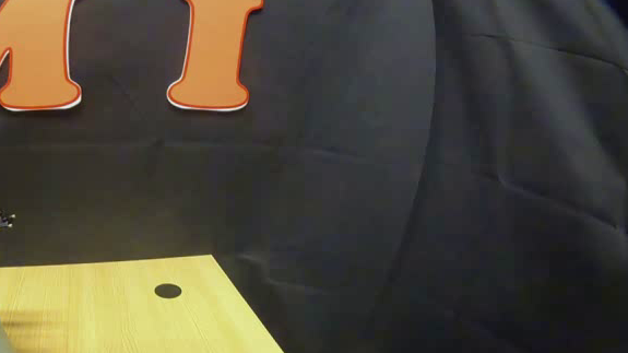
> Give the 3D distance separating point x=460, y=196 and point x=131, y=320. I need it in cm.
73.7 centimeters
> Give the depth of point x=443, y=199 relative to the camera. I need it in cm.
78.6 centimeters
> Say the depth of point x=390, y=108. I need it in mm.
802 millimeters
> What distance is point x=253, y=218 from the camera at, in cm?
80.4 centimeters
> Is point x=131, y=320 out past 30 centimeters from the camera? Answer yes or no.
yes
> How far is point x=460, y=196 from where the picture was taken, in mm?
760 millimeters
